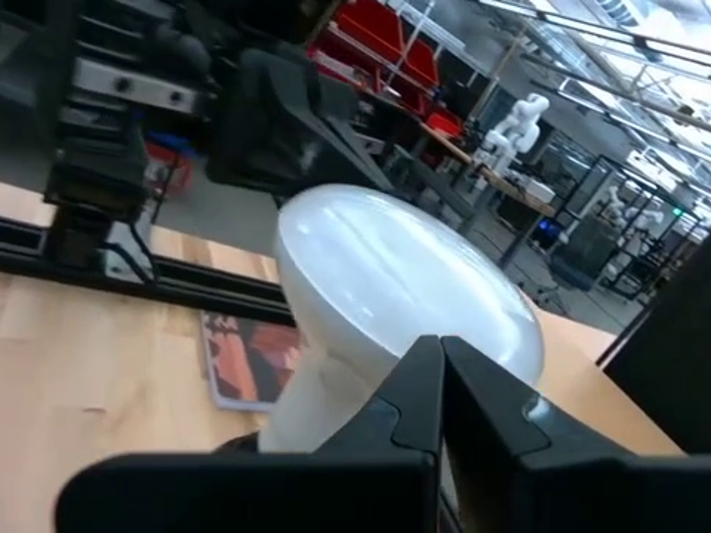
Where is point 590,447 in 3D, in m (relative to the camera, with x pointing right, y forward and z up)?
(0.029, 0.056, -0.022)

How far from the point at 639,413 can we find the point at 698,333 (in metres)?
0.228

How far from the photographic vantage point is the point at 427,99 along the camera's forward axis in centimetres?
364.3

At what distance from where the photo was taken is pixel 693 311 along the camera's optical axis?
1.048m

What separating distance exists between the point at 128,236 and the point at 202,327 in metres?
0.137

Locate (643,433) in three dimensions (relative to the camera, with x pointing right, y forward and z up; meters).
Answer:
(0.615, 0.969, -0.356)

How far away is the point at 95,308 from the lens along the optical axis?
1.694 ft

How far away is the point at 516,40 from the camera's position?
190.09 inches

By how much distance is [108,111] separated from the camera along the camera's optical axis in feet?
0.646

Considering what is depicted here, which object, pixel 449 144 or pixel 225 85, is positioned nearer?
pixel 225 85

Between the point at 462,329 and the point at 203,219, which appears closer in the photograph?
the point at 462,329

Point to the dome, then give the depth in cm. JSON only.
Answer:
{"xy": [347, 372], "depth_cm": 13.2}

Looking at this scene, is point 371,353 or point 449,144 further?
point 449,144

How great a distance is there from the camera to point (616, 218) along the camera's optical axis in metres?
4.766

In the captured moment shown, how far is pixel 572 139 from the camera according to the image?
4942 millimetres

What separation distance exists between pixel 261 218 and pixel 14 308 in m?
2.543

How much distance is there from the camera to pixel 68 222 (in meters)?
0.507

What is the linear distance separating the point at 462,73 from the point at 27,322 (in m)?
4.424
